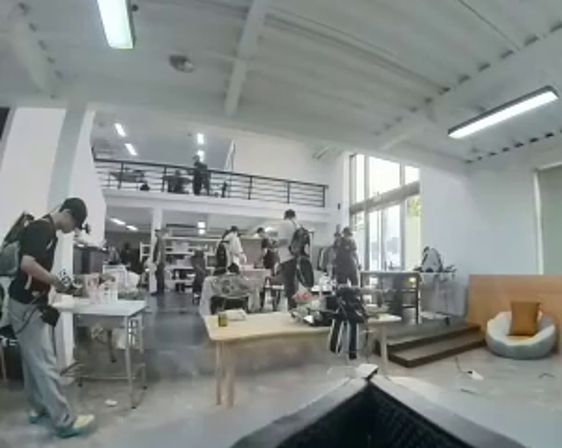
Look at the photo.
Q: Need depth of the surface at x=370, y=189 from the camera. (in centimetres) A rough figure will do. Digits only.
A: 590
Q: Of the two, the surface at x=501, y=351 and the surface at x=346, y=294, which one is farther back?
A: surface at x=501, y=351
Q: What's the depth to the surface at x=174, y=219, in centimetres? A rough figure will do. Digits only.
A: 627
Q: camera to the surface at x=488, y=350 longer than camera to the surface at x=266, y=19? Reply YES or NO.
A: YES
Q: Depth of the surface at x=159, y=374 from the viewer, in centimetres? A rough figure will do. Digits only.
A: 277
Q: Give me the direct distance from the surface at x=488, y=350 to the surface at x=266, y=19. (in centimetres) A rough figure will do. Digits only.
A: 437
